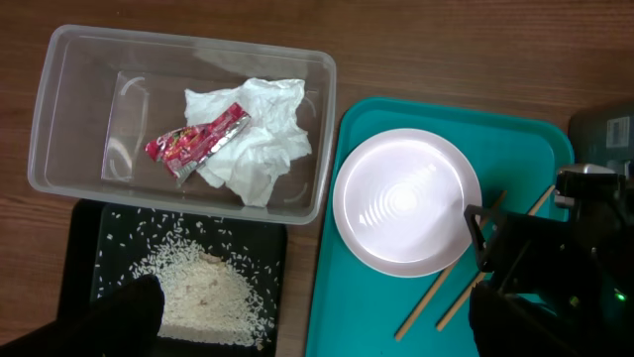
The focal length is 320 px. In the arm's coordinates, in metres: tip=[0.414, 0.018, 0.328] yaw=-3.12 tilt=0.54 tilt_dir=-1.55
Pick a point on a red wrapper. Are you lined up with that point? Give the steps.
Red wrapper: at (185, 147)
Going straight down, the gripper lands at: (316, 225)
Offset right in the image ~ -0.167 m
Offset up in the image ~ 0.098 m
Image right, in the arm's axes = (cos(yaw), sin(yaw)) = (cos(-3.12), sin(-3.12)) = (-1.000, -0.022)
Image up, in the arm's axes = (-sin(yaw), cos(yaw)) = (0.022, -1.000)
Move = offset right * image right + offset up * image up = -0.167 * (-1.000, -0.022) + 0.098 * (0.022, -1.000) = (0.169, -0.094) m
New position = tip + move = (0.414, 0.018) + (0.169, -0.094) = (0.583, -0.076) m
Length of the move = sqrt(0.169**2 + (-0.094)**2) = 0.193 m
Lined up (within 0.02 m)? 0.193 >= 0.02, so no
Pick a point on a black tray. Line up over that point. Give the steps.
Black tray: at (95, 223)
Going straight down, the gripper lands at: (316, 225)
Offset right in the image ~ -0.296 m
Offset up in the image ~ -0.001 m
Image right, in the arm's axes = (cos(yaw), sin(yaw)) = (cos(-3.12), sin(-3.12)) = (-1.000, -0.022)
Image up, in the arm's axes = (-sin(yaw), cos(yaw)) = (0.022, -1.000)
Move = offset right * image right + offset up * image up = -0.296 * (-1.000, -0.022) + (-0.001) * (0.022, -1.000) = (0.296, 0.008) m
New position = tip + move = (0.414, 0.018) + (0.296, 0.008) = (0.710, 0.026) m
Length of the move = sqrt(0.296**2 + 0.008**2) = 0.296 m
Already lined up (within 0.02 m)? 0.296 >= 0.02, so no
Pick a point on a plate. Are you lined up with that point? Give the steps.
Plate: at (406, 183)
Going straight down, the gripper lands at: (316, 225)
Offset right in the image ~ 0.117 m
Offset up in the image ~ 0.056 m
Image right, in the arm's axes = (cos(yaw), sin(yaw)) = (cos(-3.12), sin(-3.12)) = (-1.000, -0.022)
Image up, in the arm's axes = (-sin(yaw), cos(yaw)) = (0.022, -1.000)
Move = offset right * image right + offset up * image up = 0.117 * (-1.000, -0.022) + 0.056 * (0.022, -1.000) = (-0.116, -0.059) m
New position = tip + move = (0.414, 0.018) + (-0.116, -0.059) = (0.298, -0.041) m
Length of the move = sqrt((-0.116)**2 + (-0.059)**2) = 0.130 m
Lined up (within 0.02 m)? 0.130 >= 0.02, so no
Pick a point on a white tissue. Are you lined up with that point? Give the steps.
White tissue: at (248, 165)
Going straight down, the gripper lands at: (316, 225)
Offset right in the image ~ -0.089 m
Offset up in the image ~ 0.077 m
Image right, in the arm's axes = (cos(yaw), sin(yaw)) = (cos(-3.12), sin(-3.12)) = (-1.000, -0.022)
Image up, in the arm's axes = (-sin(yaw), cos(yaw)) = (0.022, -1.000)
Move = offset right * image right + offset up * image up = -0.089 * (-1.000, -0.022) + 0.077 * (0.022, -1.000) = (0.091, -0.075) m
New position = tip + move = (0.414, 0.018) + (0.091, -0.075) = (0.505, -0.057) m
Length of the move = sqrt(0.091**2 + (-0.075)**2) = 0.118 m
Lined up (within 0.02 m)? 0.118 >= 0.02, so no
